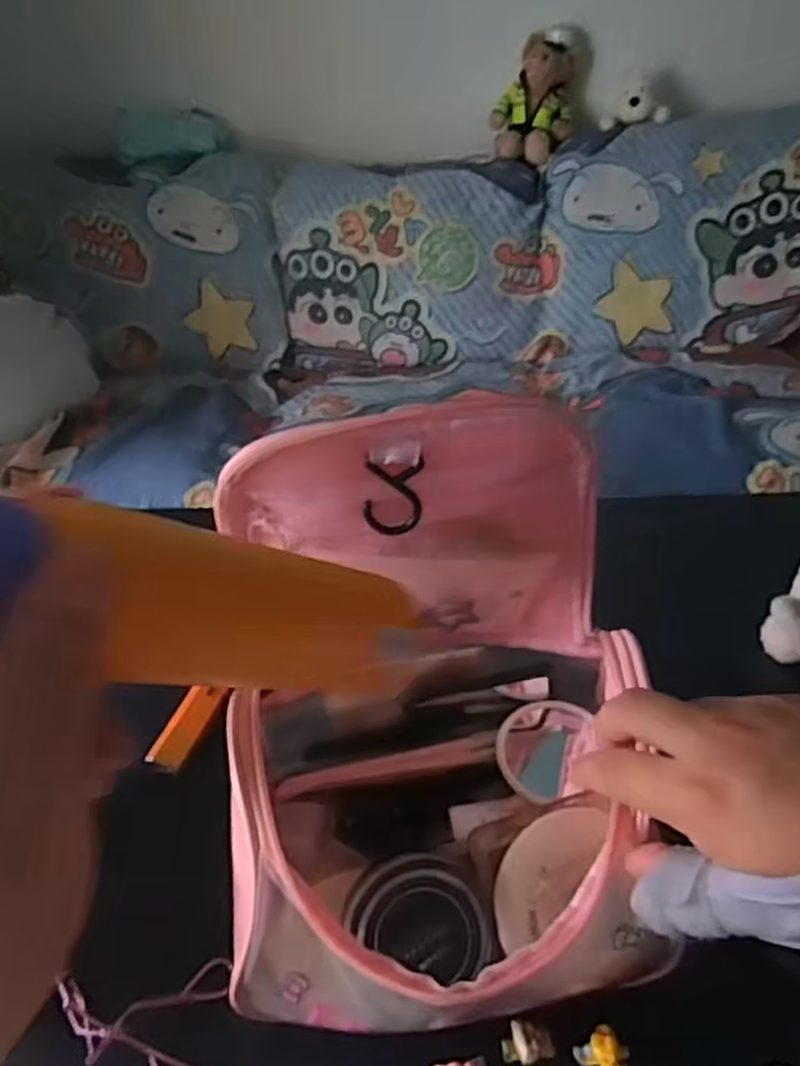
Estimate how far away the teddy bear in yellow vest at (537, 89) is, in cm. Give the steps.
Edges: (544, 30), (535, 169)
Actual span ≈ 29.0 cm
Apparent span = √((544 − 535)² + (169 − 30)²) = 139 px
Focal length ≈ 760 px
Depth = focal length × actual span / apparent span = 760 × 29.0 / 139 = 158.6 cm
